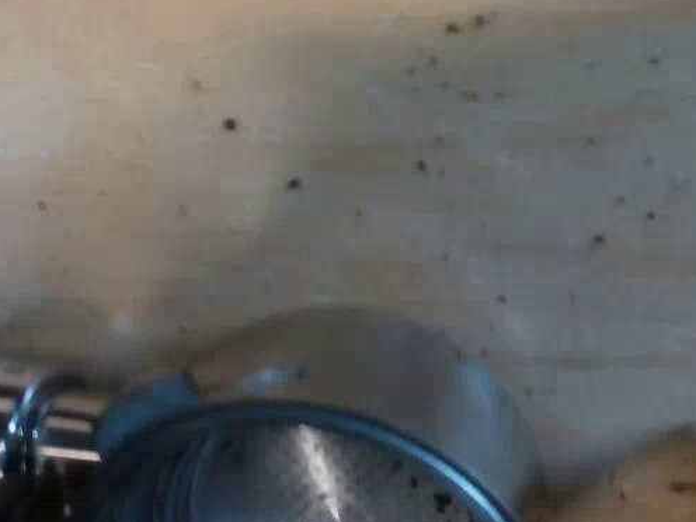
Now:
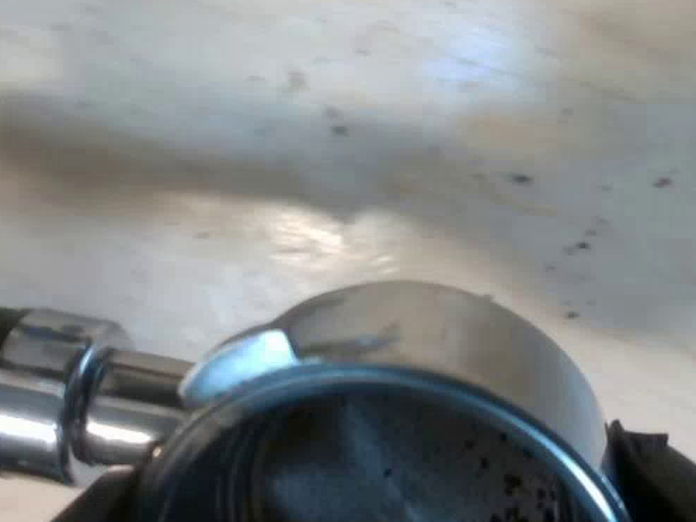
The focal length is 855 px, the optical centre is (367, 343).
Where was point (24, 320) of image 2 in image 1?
moved
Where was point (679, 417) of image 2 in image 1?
out of view
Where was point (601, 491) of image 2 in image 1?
moved
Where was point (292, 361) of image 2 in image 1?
moved
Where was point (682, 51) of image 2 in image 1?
out of view
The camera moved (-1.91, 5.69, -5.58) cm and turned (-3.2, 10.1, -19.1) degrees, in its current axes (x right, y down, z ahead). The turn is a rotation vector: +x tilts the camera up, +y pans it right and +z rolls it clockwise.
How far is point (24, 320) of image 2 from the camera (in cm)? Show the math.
Same point in image 1: it moved, so can't triangulate
Estimated depth ≈ 12.6 cm
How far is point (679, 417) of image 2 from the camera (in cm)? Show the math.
Same point in image 1: out of view, so can't triangulate
Estimated depth ≈ 19.5 cm
